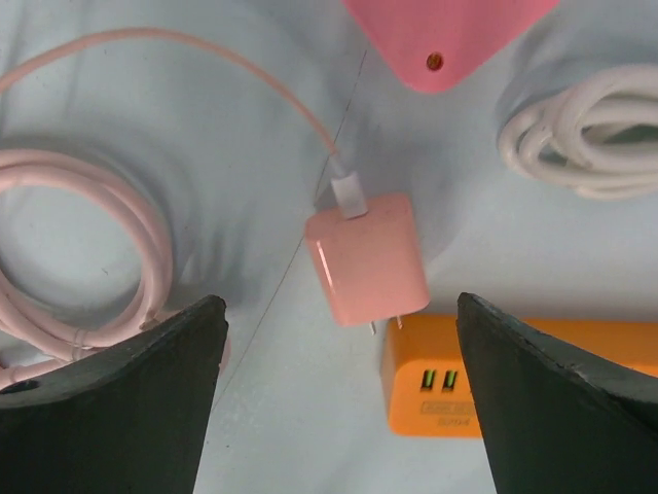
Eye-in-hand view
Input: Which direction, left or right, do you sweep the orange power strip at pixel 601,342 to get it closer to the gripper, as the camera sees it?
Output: left
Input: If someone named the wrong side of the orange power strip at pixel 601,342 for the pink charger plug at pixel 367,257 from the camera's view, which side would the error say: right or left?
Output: right
